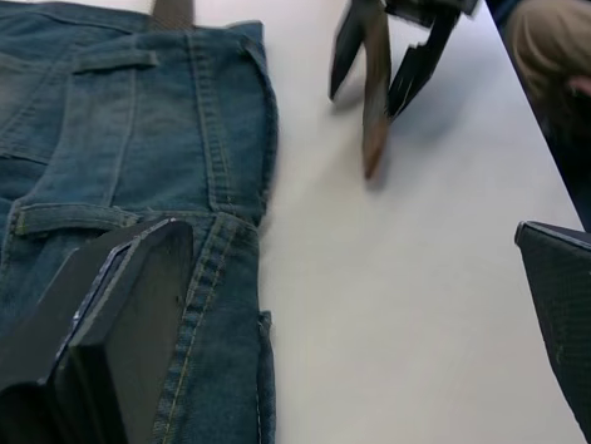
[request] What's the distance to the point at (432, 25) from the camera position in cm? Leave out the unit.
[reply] 31.0
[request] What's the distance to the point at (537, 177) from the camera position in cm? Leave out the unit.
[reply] 31.3
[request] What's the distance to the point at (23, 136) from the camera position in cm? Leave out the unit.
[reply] 30.8
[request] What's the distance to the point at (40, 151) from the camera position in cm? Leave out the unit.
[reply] 29.9
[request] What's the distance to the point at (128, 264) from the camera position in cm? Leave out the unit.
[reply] 7.2
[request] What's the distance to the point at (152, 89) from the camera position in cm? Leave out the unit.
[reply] 34.1
